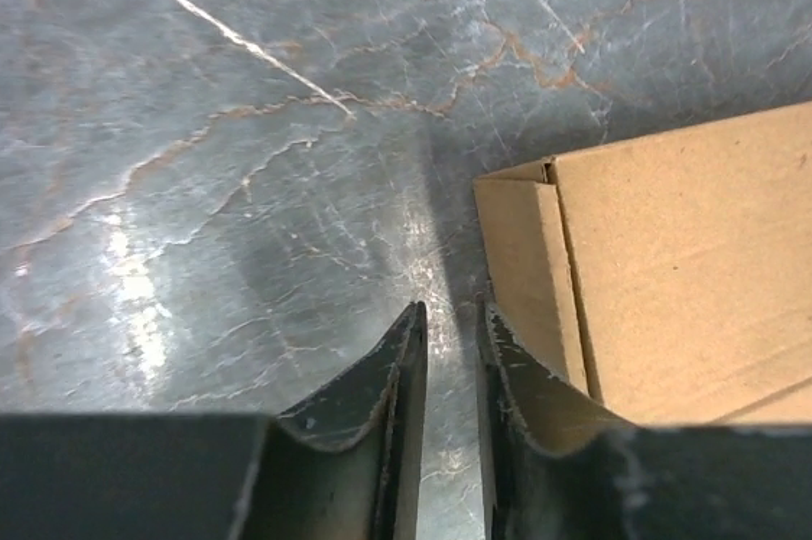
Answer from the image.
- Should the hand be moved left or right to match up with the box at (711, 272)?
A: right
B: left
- A
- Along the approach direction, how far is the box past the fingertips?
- 0.9 inches
